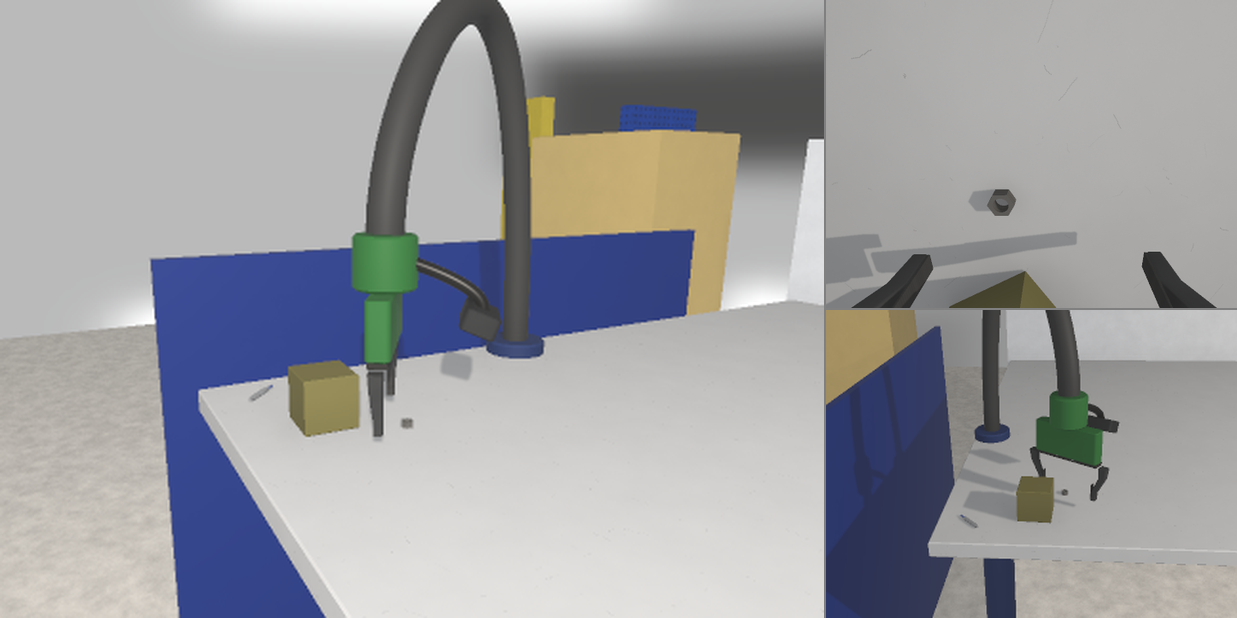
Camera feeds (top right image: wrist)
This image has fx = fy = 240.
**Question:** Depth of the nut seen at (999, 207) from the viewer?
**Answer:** About 136 millimeters.

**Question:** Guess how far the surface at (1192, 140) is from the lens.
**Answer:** About 116 millimeters.

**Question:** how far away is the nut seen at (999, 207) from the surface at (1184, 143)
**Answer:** About 105 millimeters.

